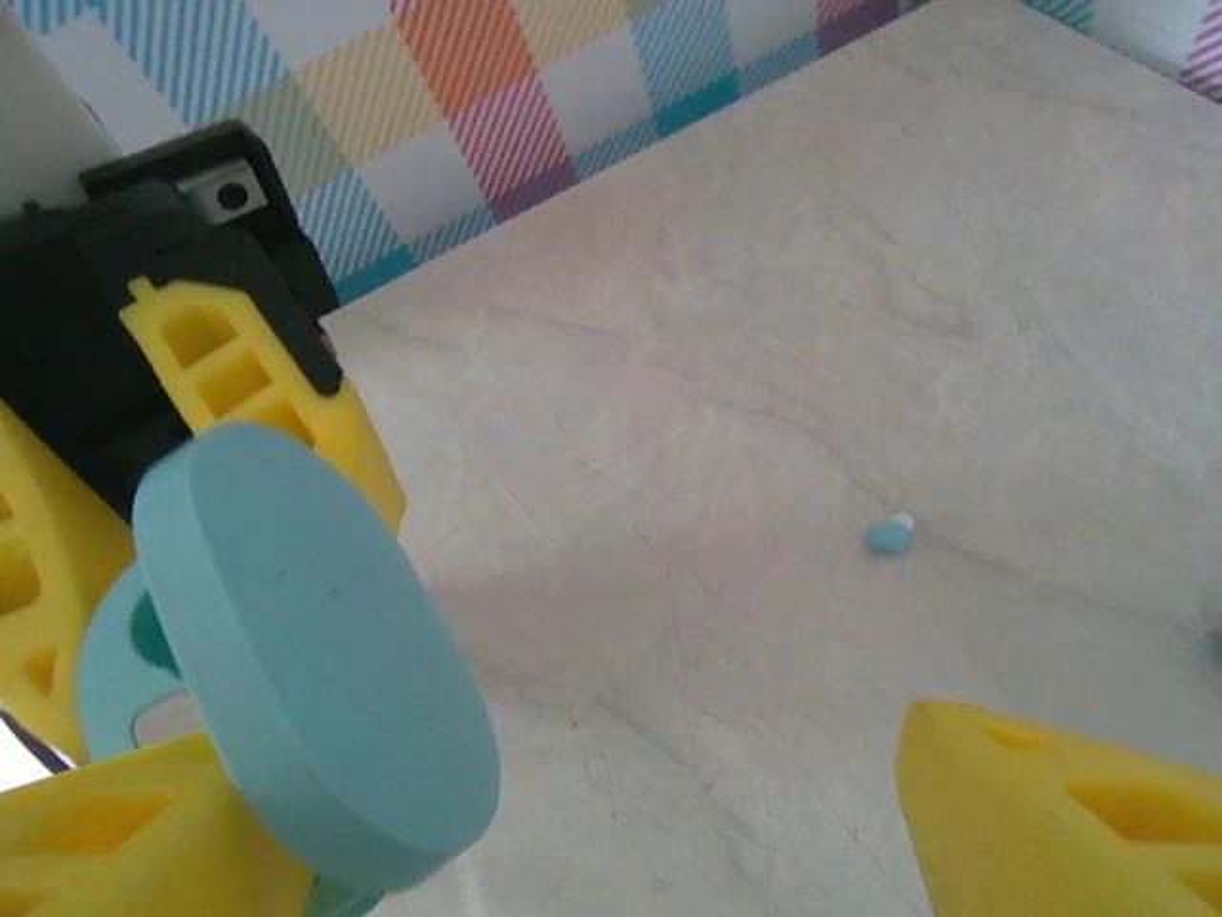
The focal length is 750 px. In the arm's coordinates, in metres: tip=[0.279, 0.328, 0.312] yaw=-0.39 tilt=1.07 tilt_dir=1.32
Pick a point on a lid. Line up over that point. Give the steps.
Lid: at (316, 650)
Going straight down, the gripper lands at: (774, 903)
Gap right in the picture: about -0.023 m
Gap up in the picture: about 0.004 m
Picture right, in the arm's axes = (cos(yaw), sin(yaw)) = (cos(-0.39), sin(-0.39)) = (0.925, -0.380)
Picture up, in the arm's axes = (-sin(yaw), cos(yaw)) = (0.380, 0.925)
Move = gap right * picture right + gap up * picture up = -0.023 * (0.925, -0.380) + 0.004 * (0.380, 0.925) = (-0.020, 0.012) m
New position = tip + move = (0.279, 0.328) + (-0.020, 0.012) = (0.259, 0.340) m
Length of the move = sqrt((-0.020)^2 + 0.012^2) = 0.023 m
Lined up before the move (within 0.02 m)? 0.023 >= 0.02, so no
